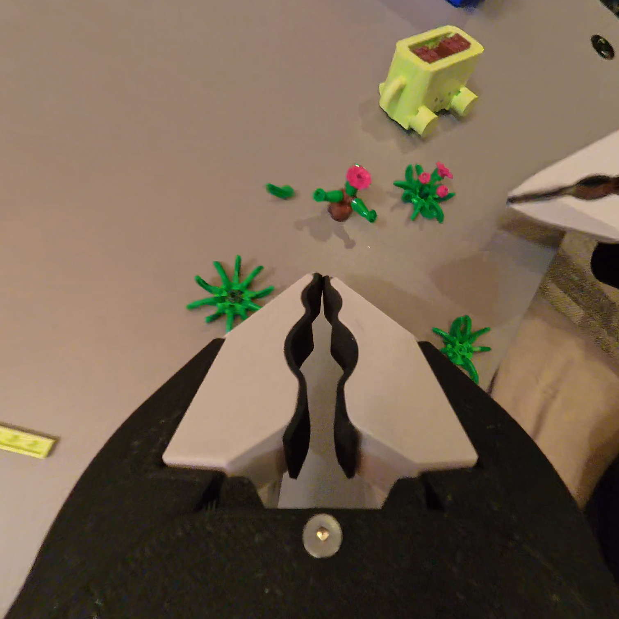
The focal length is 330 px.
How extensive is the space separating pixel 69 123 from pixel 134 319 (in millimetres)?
121

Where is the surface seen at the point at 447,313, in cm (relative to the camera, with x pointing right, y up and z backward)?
(9.5, -0.3, -21.9)

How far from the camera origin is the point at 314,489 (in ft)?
0.565

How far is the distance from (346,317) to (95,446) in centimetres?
13.6

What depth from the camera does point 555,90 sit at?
1.023 feet

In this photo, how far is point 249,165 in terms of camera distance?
21.4cm

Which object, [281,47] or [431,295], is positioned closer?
[431,295]

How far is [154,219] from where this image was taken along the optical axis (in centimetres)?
19.2

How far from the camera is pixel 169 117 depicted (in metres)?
0.211

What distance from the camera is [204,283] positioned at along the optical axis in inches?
7.00

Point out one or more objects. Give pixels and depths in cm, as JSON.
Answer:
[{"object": "lime pot", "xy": [428, 87], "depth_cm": 22.0}, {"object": "lime flat plate", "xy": [9, 438], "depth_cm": 14.9}, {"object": "small green leaf", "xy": [279, 190], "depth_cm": 20.7}]

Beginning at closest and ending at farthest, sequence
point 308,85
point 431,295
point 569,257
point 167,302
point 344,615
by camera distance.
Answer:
point 344,615, point 167,302, point 431,295, point 308,85, point 569,257

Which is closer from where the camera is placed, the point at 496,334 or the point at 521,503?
the point at 521,503

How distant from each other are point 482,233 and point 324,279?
0.169m

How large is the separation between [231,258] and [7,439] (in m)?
0.129

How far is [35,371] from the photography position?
0.525 feet

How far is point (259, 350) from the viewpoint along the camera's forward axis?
93 mm

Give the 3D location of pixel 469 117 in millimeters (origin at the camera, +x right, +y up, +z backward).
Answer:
(137, 163, -274)
